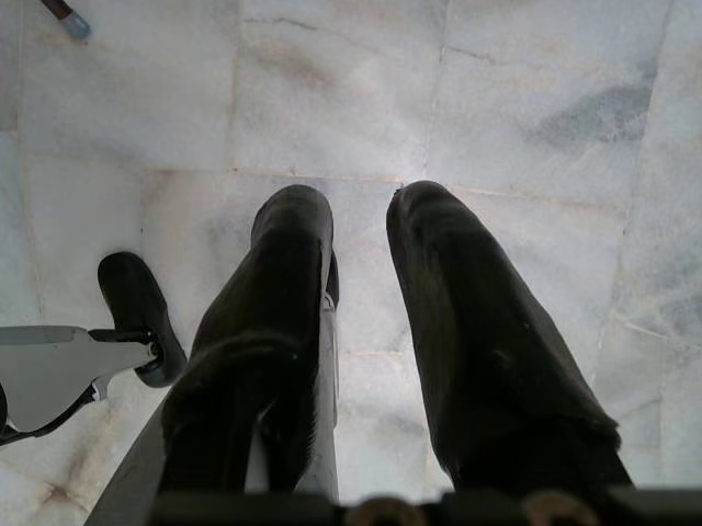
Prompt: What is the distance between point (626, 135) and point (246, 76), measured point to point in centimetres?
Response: 56.2 centimetres

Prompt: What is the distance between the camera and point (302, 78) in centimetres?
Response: 60.6 centimetres

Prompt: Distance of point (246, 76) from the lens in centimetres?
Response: 60.0 centimetres

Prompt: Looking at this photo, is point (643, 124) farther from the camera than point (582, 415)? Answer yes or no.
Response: yes

